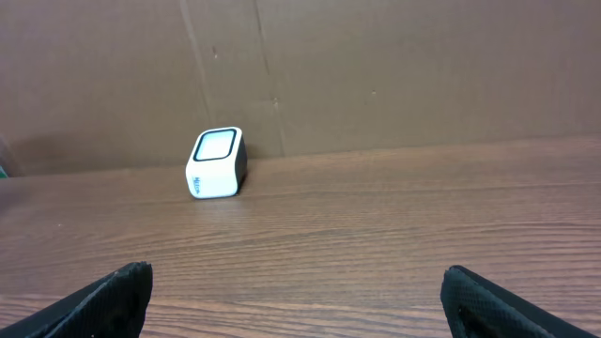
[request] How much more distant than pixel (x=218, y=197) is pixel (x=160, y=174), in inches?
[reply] 5.6 inches.
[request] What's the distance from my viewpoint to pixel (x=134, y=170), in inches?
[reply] 28.3 inches.
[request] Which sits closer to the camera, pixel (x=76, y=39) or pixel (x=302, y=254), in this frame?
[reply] Pixel (x=302, y=254).
